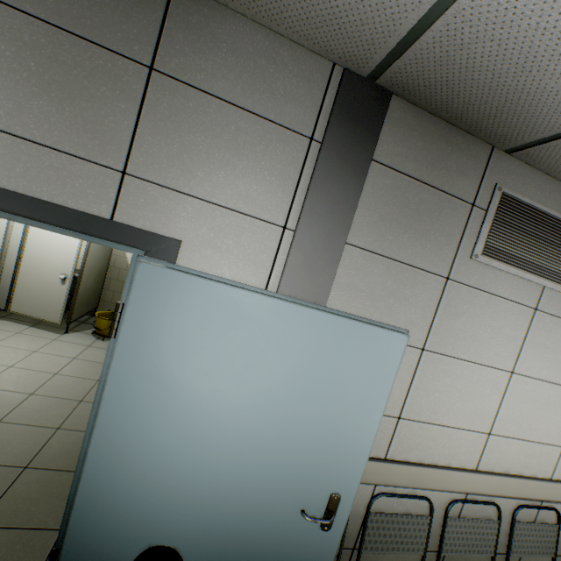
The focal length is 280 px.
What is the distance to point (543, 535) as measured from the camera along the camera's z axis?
7.37ft

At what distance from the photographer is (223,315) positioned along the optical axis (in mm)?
1375

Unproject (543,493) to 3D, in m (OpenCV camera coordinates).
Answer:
(2.10, 1.70, 2.24)

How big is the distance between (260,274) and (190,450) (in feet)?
3.18

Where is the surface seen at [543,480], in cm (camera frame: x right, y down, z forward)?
(208, 158, 222)

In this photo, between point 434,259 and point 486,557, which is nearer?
point 434,259

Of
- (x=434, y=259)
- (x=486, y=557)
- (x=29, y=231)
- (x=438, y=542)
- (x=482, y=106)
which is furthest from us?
(x=29, y=231)

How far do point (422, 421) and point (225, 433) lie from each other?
136 centimetres

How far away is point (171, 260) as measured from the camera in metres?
1.39

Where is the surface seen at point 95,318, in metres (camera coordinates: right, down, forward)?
(-3.82, 0.79, 5.79)

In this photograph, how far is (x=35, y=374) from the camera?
3.50 meters

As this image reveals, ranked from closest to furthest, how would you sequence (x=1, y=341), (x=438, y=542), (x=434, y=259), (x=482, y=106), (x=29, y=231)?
(x=482, y=106) → (x=434, y=259) → (x=438, y=542) → (x=1, y=341) → (x=29, y=231)

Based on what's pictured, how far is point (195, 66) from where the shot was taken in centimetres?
132

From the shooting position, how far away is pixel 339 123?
4.87 feet

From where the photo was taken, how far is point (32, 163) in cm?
123

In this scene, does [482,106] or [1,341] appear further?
[1,341]

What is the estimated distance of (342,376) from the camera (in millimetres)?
1504

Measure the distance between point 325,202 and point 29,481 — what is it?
10.1 ft

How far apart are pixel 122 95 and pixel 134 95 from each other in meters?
0.05

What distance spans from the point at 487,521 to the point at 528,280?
182 cm

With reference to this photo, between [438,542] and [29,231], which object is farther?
[29,231]

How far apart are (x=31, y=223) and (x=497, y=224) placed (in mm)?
2589

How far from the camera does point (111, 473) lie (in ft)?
4.54
